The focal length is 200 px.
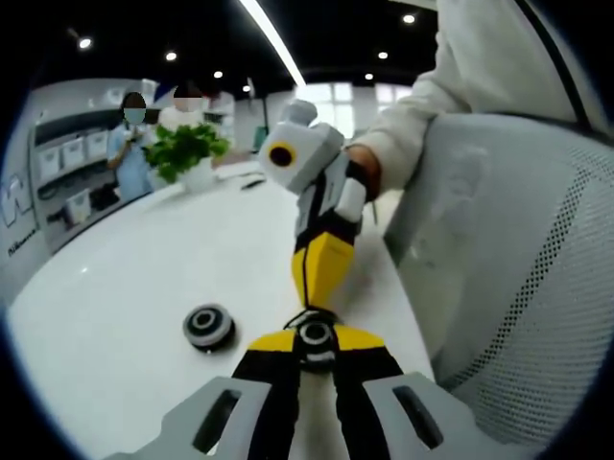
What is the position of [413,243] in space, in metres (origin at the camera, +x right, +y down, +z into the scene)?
(0.125, 0.012, 0.231)

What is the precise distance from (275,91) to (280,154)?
5.436 m

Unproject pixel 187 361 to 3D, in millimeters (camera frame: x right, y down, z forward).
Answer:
(-95, 97, 111)

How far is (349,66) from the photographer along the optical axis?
3309mm

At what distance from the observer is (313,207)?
0.188 m

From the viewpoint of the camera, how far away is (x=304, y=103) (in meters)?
0.172

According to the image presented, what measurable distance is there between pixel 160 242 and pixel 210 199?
0.278 m

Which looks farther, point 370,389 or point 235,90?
point 235,90

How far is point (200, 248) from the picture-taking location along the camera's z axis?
0.276m

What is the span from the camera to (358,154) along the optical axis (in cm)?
20.5

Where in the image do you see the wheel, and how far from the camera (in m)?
[315,336], 0.120 m

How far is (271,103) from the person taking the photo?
4335mm

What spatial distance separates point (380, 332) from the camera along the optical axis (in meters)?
0.137

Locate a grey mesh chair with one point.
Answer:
[508,287]

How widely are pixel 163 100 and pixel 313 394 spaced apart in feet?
12.849

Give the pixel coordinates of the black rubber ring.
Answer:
(309, 314)

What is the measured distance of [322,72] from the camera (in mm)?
3817

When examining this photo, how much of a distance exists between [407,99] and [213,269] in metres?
0.354

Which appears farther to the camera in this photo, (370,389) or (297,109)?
(297,109)

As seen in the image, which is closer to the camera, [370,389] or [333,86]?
[370,389]

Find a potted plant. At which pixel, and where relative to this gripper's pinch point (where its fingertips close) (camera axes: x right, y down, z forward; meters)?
(187, 148), offset (-0.457, -0.374, 0.480)
